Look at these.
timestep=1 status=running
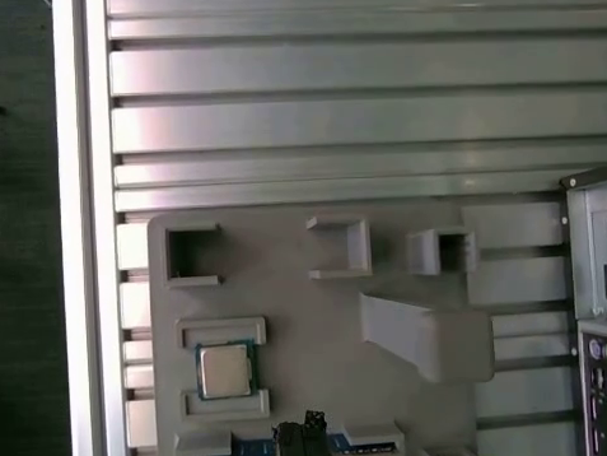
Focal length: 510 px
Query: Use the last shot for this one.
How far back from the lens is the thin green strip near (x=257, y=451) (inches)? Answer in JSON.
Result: {"estimate_in": 12.4}
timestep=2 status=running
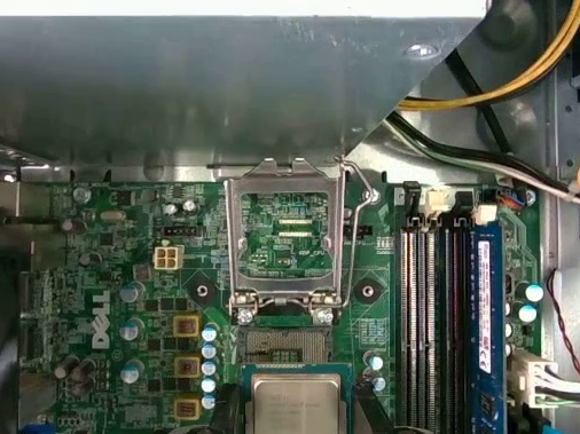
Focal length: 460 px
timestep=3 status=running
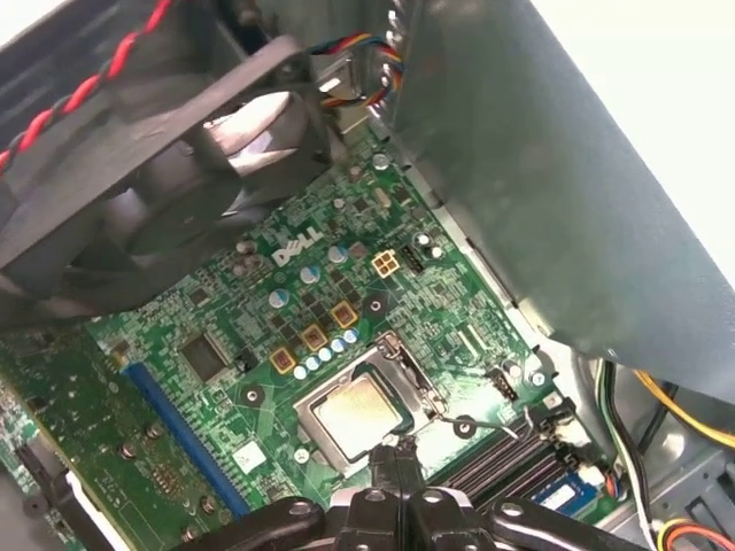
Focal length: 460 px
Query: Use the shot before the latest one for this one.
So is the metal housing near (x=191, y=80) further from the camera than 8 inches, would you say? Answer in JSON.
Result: {"estimate": false}
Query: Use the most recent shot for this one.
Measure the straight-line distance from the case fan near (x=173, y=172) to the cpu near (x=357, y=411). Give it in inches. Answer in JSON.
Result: {"estimate_in": 5.8}
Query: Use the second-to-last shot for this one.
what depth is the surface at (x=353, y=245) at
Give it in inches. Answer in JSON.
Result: {"estimate_in": 8.1}
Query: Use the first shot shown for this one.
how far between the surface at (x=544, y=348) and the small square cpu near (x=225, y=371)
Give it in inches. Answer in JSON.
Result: {"estimate_in": 9.0}
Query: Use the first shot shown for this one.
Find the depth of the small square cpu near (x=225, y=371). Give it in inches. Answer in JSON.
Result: {"estimate_in": 12.5}
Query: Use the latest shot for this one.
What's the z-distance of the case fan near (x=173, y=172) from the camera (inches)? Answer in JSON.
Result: {"estimate_in": 4.3}
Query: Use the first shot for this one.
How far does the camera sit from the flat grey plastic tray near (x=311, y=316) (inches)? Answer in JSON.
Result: {"estimate_in": 13.5}
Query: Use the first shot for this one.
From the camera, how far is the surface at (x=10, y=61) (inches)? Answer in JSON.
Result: {"estimate_in": 45.7}
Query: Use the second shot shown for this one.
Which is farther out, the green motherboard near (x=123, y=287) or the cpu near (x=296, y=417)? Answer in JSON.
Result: {"estimate": "green motherboard"}
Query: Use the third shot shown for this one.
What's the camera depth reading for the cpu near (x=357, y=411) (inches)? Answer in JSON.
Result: {"estimate_in": 8.7}
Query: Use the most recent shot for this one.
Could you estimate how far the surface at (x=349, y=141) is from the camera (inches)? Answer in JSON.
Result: {"estimate_in": 8.2}
